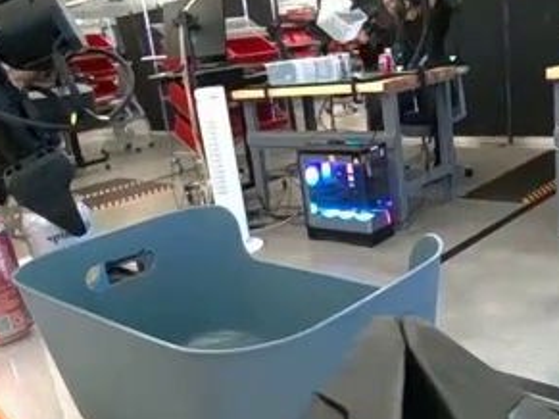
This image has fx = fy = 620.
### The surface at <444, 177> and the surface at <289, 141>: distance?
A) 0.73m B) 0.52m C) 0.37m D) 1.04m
D

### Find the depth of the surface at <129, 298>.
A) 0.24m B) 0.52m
B

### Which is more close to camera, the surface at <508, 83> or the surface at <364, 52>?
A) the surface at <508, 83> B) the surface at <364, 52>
B

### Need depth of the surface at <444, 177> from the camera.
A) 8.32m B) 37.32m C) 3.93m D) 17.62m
C

